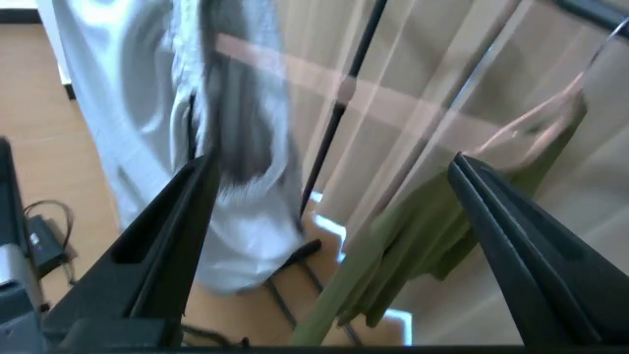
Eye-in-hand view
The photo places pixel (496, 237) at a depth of 139 mm.
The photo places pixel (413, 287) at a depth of 1032 mm.
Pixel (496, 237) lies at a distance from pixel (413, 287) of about 986 mm.
